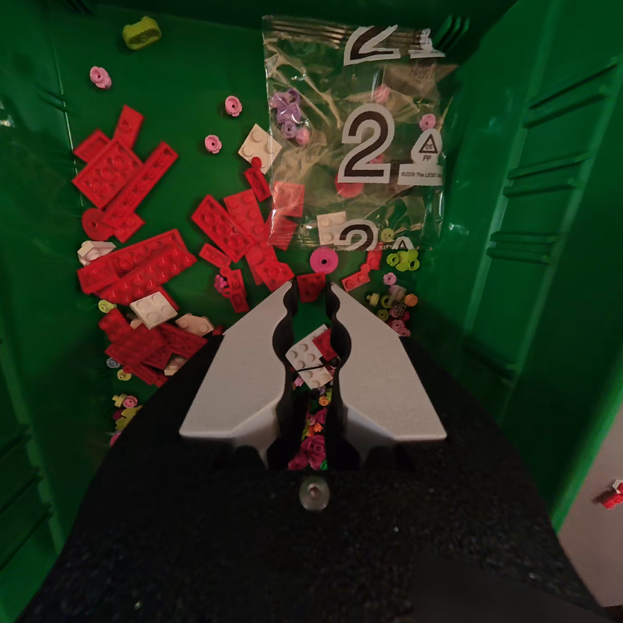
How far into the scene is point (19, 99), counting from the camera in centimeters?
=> 10.2
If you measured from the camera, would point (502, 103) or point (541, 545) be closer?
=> point (541, 545)
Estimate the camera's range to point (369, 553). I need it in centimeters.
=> 4.3
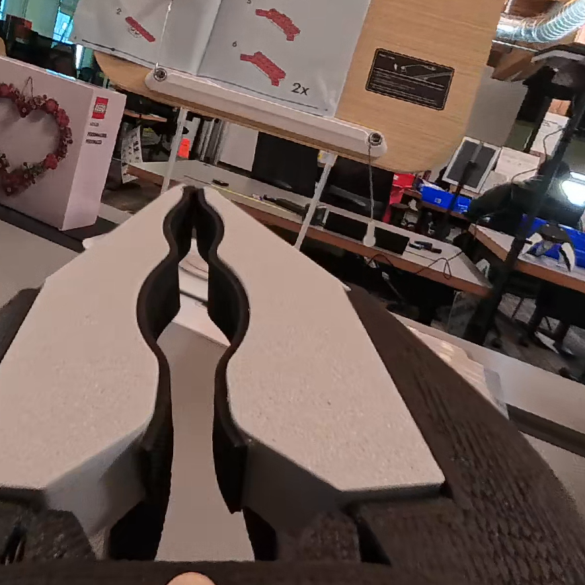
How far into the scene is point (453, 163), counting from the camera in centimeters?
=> 360.0
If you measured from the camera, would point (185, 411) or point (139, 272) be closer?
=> point (139, 272)
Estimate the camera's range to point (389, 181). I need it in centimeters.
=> 352.0
